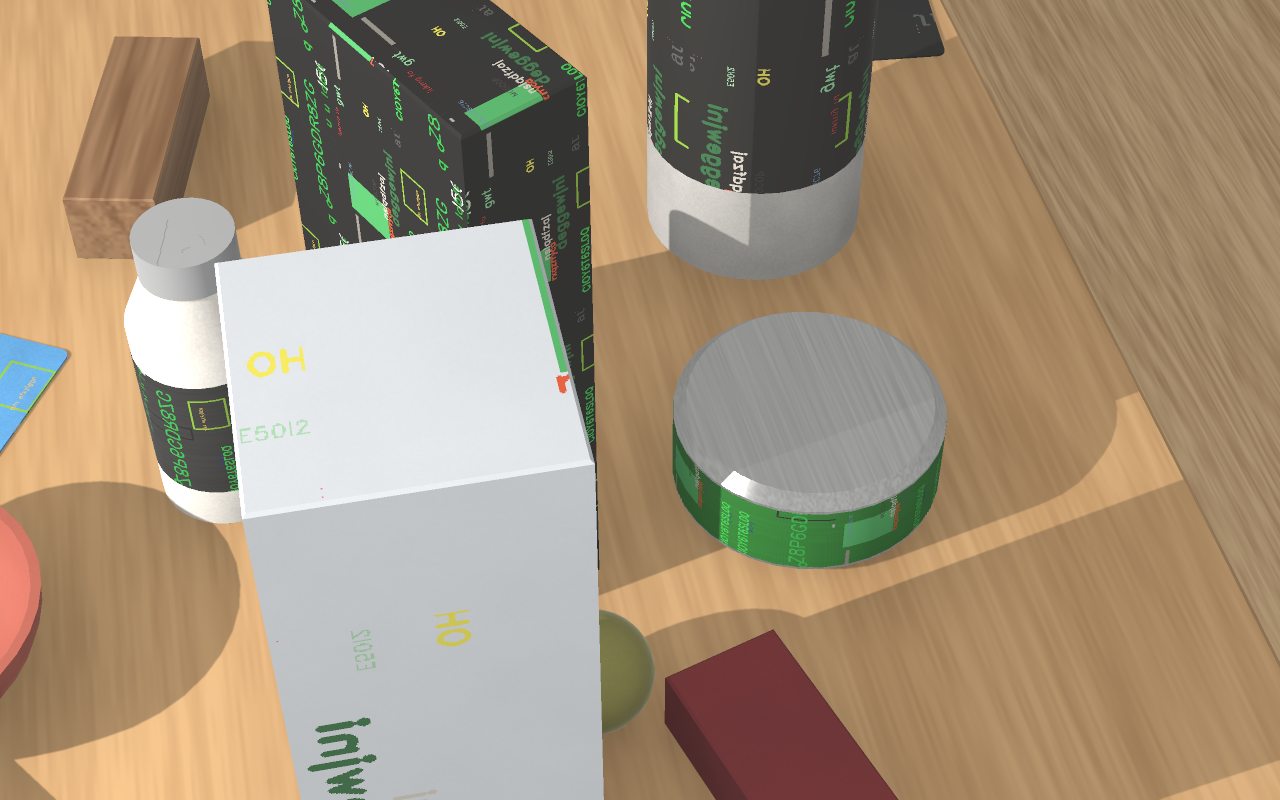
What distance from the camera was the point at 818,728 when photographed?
60.8 cm

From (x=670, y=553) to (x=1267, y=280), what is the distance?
109.2 cm

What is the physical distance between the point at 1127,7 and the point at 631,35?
1133mm

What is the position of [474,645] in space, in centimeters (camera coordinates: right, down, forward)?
(-3.5, 5.2, 46.6)

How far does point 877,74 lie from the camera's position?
0.843 meters

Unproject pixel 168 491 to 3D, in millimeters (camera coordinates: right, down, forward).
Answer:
(-149, 29, 693)

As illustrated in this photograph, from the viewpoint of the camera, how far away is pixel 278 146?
81.5 cm

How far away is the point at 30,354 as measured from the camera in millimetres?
740

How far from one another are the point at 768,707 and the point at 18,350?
0.971ft

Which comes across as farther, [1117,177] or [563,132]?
[1117,177]

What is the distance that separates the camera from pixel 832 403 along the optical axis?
0.677 m

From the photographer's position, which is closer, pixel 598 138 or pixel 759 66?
pixel 759 66

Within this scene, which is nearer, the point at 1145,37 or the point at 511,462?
the point at 511,462

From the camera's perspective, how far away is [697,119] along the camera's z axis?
0.721 metres

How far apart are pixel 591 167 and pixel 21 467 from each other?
23.3 centimetres

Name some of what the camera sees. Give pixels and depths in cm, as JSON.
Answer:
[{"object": "bottle", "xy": [185, 352], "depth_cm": 63.7}, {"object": "block", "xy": [136, 140], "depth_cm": 77.4}]

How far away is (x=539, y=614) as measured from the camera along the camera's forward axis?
46.3cm

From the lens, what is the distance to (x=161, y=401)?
65.4 cm
